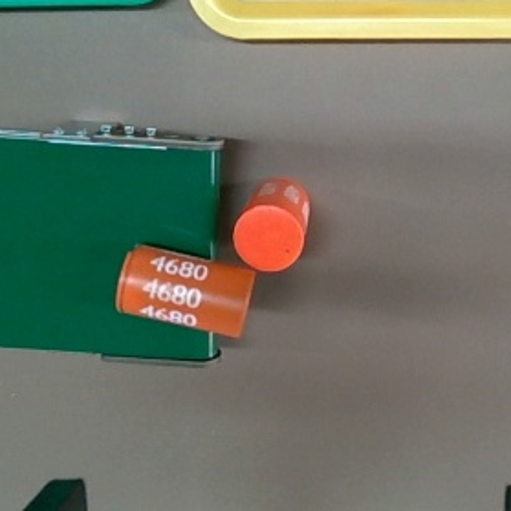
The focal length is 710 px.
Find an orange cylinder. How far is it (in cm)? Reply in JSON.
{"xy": [163, 286], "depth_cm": 45.5}
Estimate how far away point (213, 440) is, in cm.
60.1
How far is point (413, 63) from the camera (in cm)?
50.3
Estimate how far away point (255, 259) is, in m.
0.470
